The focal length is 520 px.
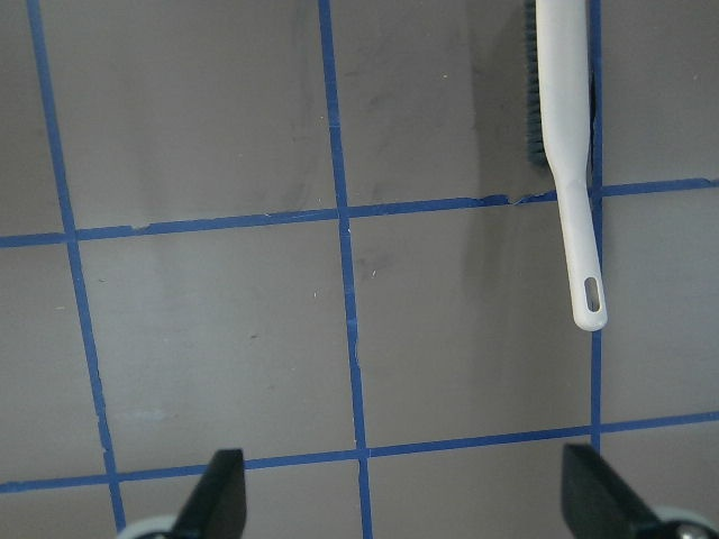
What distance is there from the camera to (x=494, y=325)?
497 mm

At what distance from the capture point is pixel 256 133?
17.91 inches

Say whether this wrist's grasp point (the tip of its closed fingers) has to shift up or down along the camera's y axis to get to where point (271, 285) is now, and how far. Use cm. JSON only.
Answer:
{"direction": "up", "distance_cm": 4.4}

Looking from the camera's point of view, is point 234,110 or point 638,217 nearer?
point 234,110

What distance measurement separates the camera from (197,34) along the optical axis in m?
0.438

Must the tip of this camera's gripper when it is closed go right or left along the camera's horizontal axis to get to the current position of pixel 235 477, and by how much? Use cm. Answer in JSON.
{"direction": "left", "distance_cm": 4.5}

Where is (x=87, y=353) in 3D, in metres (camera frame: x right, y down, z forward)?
(-0.254, 0.076, 0.482)

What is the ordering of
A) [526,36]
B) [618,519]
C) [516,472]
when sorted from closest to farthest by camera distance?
[618,519]
[526,36]
[516,472]

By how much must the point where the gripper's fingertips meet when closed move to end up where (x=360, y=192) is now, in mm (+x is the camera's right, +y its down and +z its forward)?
(-13, -129, 308)

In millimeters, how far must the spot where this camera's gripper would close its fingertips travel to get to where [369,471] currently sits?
385

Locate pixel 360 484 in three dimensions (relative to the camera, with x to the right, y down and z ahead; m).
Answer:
(-0.001, 0.213, 0.520)

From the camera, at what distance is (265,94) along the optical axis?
1.475 ft

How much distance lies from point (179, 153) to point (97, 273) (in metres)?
0.133

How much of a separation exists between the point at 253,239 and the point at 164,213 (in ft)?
0.265

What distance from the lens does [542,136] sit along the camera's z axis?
1.393 ft

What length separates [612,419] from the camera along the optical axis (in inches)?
20.53

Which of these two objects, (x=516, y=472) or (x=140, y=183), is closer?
(x=140, y=183)

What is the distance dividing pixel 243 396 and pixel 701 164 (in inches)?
18.90

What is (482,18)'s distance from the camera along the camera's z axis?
0.447 meters

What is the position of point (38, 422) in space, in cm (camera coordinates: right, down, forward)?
(-30.5, 14.4, 49.2)

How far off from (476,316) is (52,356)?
398 mm

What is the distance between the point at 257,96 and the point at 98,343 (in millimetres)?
268

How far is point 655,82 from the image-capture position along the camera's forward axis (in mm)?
464

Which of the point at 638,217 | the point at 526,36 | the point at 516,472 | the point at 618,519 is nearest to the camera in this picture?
the point at 618,519

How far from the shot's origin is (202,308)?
48.0cm

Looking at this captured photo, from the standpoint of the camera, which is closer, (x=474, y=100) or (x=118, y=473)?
(x=474, y=100)

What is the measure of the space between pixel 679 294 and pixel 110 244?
1.751 feet
